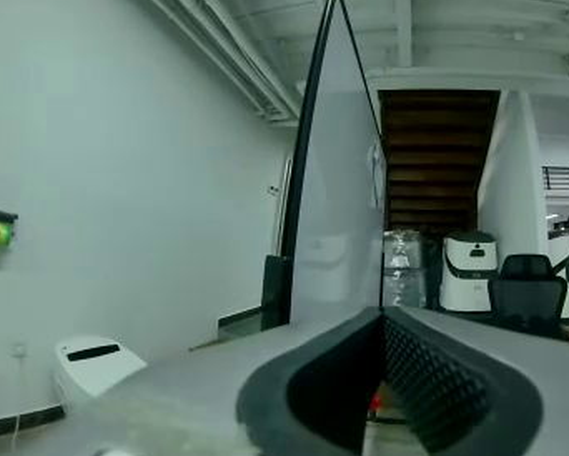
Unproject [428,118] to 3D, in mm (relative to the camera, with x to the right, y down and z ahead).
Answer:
(1372, -1057, 2010)

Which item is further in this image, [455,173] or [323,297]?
[455,173]

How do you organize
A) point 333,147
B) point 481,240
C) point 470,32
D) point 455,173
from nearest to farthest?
point 333,147 → point 470,32 → point 481,240 → point 455,173

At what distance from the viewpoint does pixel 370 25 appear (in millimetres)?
1459

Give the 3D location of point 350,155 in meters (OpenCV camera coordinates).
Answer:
(0.155, -0.176, 0.581)

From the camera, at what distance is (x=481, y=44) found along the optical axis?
1199 millimetres

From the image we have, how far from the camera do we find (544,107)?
7.366ft

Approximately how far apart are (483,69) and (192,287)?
2985 millimetres

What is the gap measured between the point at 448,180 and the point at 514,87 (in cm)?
136.5

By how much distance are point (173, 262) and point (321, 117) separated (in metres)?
1.905

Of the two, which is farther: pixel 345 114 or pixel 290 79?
pixel 290 79

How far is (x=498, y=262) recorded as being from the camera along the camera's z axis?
1.961 meters

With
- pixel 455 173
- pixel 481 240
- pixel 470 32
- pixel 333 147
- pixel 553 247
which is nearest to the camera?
pixel 333 147

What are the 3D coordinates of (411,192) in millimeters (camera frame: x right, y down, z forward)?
(1520, -402, 2747)

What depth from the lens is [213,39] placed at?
1.719 meters

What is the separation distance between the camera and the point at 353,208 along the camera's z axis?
0.646 m

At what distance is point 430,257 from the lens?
8.281ft

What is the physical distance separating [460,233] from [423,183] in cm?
81.0

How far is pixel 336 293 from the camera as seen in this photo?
1.785 feet

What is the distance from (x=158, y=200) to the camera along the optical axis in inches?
72.66

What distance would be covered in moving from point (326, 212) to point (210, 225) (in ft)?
6.543

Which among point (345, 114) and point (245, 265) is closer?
point (345, 114)

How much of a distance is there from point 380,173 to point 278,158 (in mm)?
2205
